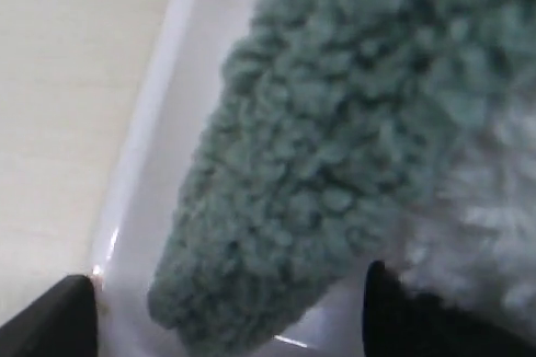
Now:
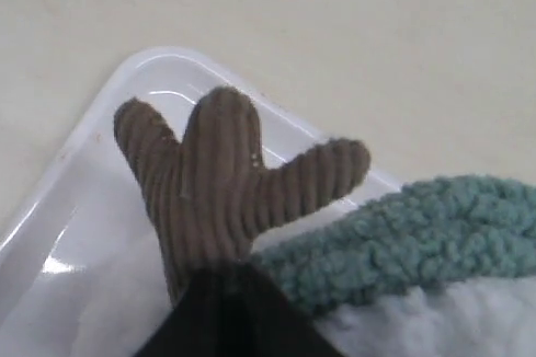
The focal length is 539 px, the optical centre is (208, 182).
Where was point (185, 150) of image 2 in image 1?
moved
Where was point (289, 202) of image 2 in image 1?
moved
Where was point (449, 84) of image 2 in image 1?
out of view
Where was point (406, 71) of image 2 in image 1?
out of view
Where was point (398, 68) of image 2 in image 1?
out of view
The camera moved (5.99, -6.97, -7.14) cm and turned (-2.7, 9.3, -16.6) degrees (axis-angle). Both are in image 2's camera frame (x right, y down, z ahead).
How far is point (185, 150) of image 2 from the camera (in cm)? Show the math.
Same point in image 1: it moved, so can't triangulate
Depth by eye ≈ 12.3 cm
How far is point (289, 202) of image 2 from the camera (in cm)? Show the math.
Same point in image 1: it moved, so can't triangulate
Depth by eye ≈ 11.9 cm
